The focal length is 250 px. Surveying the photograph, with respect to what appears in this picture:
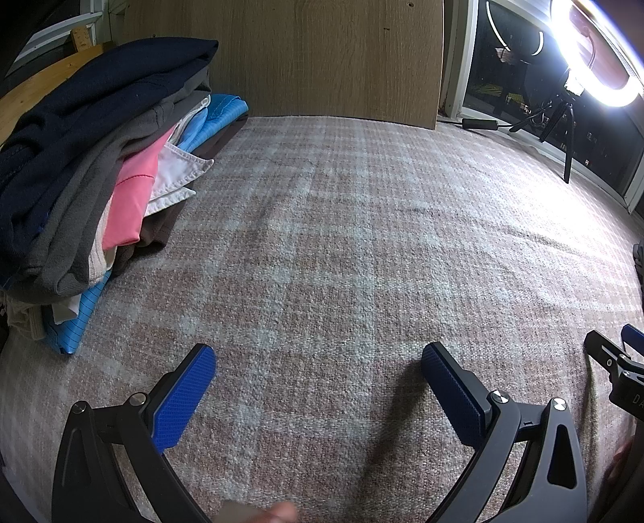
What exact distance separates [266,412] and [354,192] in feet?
0.578

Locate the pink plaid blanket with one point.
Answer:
(342, 241)

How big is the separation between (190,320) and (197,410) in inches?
2.11

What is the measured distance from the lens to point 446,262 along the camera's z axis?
16.0 centimetres

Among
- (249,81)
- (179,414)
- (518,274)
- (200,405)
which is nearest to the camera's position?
(179,414)

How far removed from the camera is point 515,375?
10.7cm

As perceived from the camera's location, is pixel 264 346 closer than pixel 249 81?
Yes

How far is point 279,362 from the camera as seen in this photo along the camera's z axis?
118 millimetres

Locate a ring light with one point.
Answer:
(596, 52)

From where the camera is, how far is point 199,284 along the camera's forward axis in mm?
144

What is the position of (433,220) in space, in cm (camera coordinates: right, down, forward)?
(9.3, -4.2, 18.7)

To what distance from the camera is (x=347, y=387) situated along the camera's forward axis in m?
0.111

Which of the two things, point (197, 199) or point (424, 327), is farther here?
point (197, 199)

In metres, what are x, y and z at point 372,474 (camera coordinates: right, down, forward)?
(0.024, 0.093, 0.083)

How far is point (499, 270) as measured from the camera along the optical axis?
0.516 feet

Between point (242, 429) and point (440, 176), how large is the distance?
0.923 feet

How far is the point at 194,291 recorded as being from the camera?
0.141 meters

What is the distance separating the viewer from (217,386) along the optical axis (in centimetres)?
10.8

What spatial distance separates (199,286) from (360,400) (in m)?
0.115

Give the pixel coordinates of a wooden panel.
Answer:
(290, 56)
